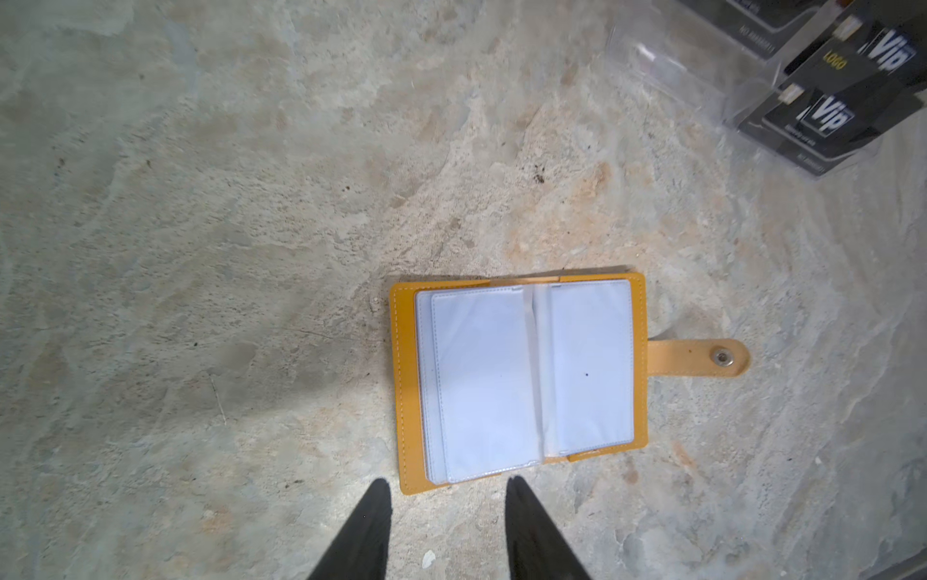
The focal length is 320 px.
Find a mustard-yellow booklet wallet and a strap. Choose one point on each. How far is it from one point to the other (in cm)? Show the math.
Mustard-yellow booklet wallet: pixel (523, 367), depth ≈ 18.6 cm
Strap: pixel (716, 357), depth ≈ 18.8 cm
Offset across the image ≈ 11.3 cm
Depth offset = 18.8 - 18.6 = 0.2 cm
Distance = sqrt(offset across the image^2 + depth offset^2) = sqrt(11.3^2 + 0.2^2) = 11.3 cm
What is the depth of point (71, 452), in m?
0.141
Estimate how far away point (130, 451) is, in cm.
14.6
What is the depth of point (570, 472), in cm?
19.6
